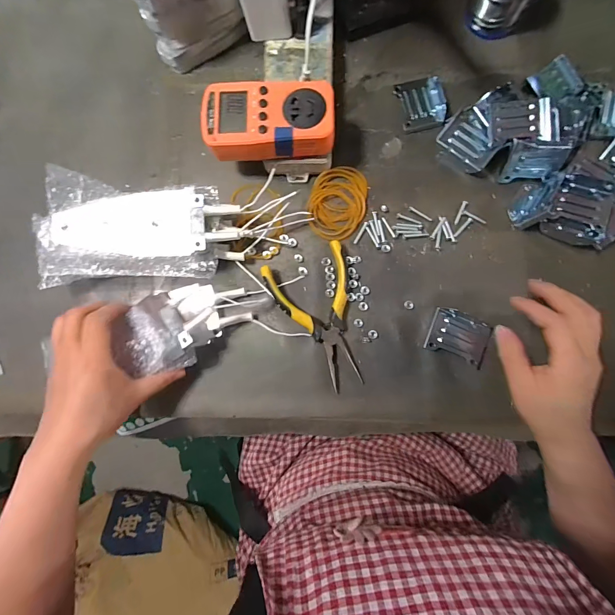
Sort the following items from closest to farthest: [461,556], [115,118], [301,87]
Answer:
[461,556]
[301,87]
[115,118]

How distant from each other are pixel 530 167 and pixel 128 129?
0.477 metres

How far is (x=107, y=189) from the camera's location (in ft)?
1.138

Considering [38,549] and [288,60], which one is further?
[288,60]

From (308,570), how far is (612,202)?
440 mm

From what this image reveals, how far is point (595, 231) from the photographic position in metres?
0.328

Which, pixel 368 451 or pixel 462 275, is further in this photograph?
pixel 368 451

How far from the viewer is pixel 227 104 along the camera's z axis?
1.039 feet

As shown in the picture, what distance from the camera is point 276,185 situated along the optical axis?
37.1 cm

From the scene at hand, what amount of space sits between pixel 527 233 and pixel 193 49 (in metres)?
0.435

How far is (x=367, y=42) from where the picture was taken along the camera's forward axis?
392mm

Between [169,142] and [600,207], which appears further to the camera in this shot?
[169,142]

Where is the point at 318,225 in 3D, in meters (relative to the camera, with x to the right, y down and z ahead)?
(0.013, -0.092, 0.362)

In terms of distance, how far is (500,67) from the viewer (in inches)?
14.95

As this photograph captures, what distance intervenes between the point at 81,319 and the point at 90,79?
0.325m

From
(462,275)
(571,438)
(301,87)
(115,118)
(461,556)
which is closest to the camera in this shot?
(461,556)

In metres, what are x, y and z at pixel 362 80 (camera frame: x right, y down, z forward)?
(0.066, -0.271, 0.385)

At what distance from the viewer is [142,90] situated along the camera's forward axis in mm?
398

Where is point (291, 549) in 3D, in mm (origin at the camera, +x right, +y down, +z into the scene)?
(-13, 190, 254)

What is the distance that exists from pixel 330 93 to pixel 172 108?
207mm

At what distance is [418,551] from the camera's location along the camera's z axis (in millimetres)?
240

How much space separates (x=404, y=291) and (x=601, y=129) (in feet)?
0.933

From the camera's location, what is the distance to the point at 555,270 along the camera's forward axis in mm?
355
